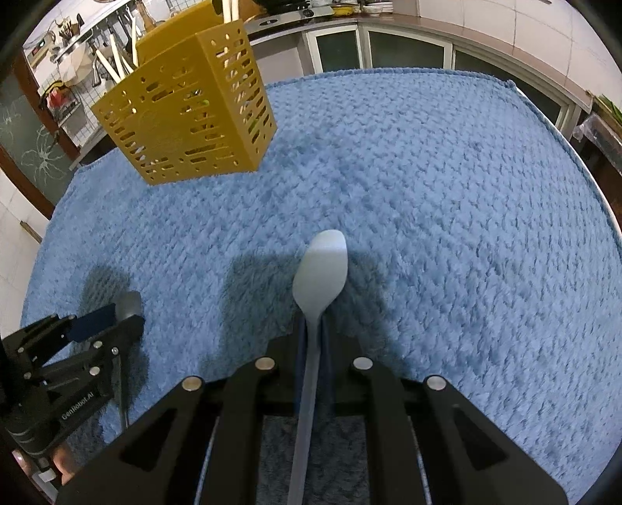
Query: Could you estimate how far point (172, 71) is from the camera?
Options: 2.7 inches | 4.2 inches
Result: 4.2 inches
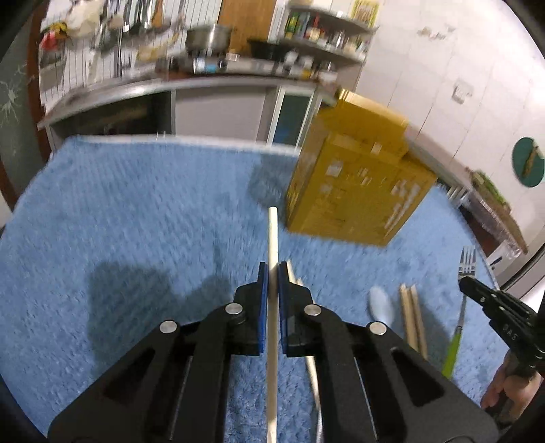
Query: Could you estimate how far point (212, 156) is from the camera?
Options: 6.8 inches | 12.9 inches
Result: 12.9 inches
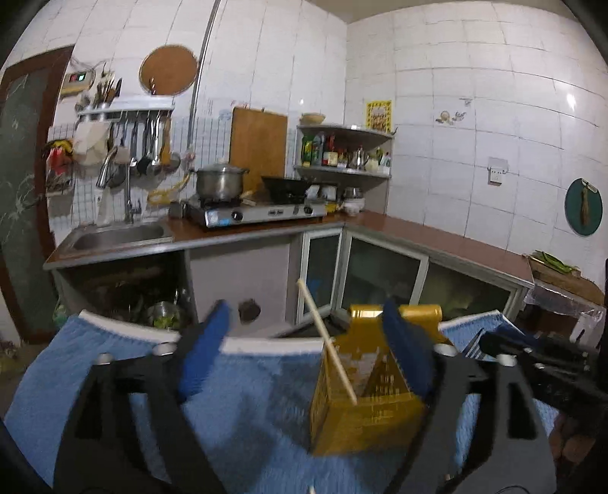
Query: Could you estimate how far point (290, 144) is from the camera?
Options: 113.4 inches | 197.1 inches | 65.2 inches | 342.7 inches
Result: 65.2 inches
